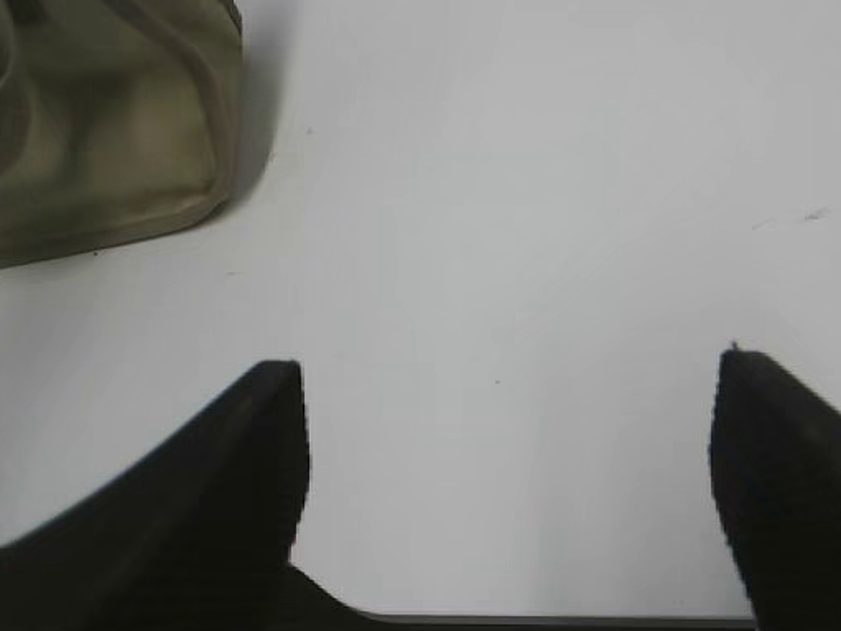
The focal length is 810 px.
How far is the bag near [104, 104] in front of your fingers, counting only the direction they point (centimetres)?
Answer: 29.6
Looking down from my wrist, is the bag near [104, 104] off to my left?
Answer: Yep
